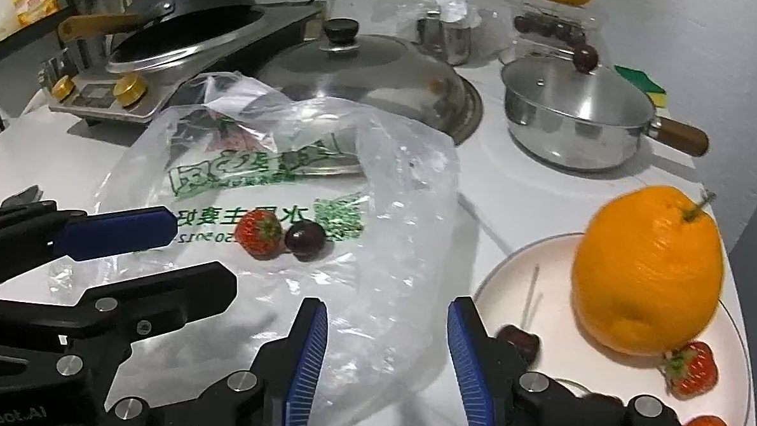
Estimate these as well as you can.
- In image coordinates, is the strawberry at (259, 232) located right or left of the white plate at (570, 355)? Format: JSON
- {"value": "left"}
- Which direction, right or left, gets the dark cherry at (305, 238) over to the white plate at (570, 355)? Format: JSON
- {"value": "right"}
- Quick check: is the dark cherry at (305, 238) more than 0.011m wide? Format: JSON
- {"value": true}
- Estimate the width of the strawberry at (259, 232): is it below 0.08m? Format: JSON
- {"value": true}
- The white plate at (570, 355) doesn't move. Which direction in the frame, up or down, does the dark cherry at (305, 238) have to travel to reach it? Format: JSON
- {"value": "down"}
